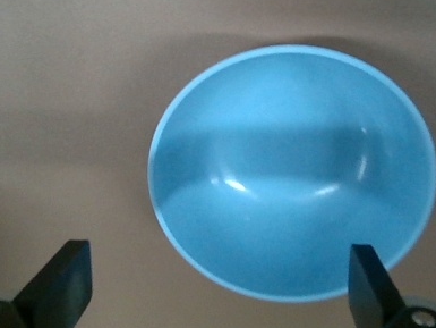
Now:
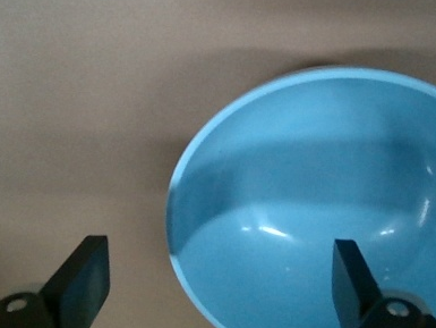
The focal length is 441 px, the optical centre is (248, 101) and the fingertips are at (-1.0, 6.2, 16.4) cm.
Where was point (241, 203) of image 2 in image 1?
[212, 166]
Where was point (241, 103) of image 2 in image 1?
[211, 72]
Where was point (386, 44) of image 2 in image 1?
[335, 33]
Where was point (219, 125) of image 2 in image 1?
[192, 91]
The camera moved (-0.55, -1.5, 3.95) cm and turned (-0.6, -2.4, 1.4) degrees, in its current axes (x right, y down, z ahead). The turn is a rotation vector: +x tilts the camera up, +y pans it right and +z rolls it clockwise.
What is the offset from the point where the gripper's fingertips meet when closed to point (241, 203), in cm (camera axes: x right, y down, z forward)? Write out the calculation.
Match in image 1: (212, 166)
Lens distortion: small
Corrected for the turn = (212, 166) rotated by (0.6, 2.4, -1.4) degrees = (232, 162)
Disparity in y = 162 - 203 = -41 px
Pixels from centre = 162 - 101 = 61 px
Depth = (focal length * move down - pixels from centre * move ahead) / disparity = (441 * (-1.5) - 61 * 3.95) / (-41) = (-661.5 - 240.95) / (-41) = -902.45 / (-41) = 22.0 cm
Right of the camera = (x - centre x) * depth / focal length = (241 - 248) * 22.0 / 441 = -0.3 cm
Down from the camera = (y - centre y) * depth / focal length = (203 - 101) * 22.0 / 441 = 5.1 cm
From the fingertips = (right, down, depth) - fingertips = (-0.3, 5.1, 22.0) - (-1.0, 6.2, 16.4) = (0.7, -1.1, 5.6) cm
Between the fingers? no
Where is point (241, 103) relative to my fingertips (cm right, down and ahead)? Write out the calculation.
Match in image 1: (211, 72)
Lens distortion: small
Corrected for the turn = (211, 72) rotated by (0.6, 2.4, -1.4) degrees = (229, 68)
Disparity in y = 68 - 103 = -35 px
Pixels from centre = 68 - 101 = -33 px
Depth = (focal length * move down - pixels from centre * move ahead) / disparity = (441 * (-1.5) - (-33) * 3.95) / (-35) = (-661.5 - (-130.35)) / (-35) = -531.15 / (-35) = 15.2 cm
Right of the camera = (x - centre x) * depth / focal length = (241 - 248) * 15.2 / 441 = -0.2 cm
Down from the camera = (y - centre y) * depth / focal length = (103 - 101) * 15.2 / 441 = 0.1 cm
From the fingertips = (right, down, depth) - fingertips = (-0.2, 0.1, 15.2) - (-1.0, 6.2, 16.4) = (0.8, -6.1, -1.2) cm
Between the fingers? no
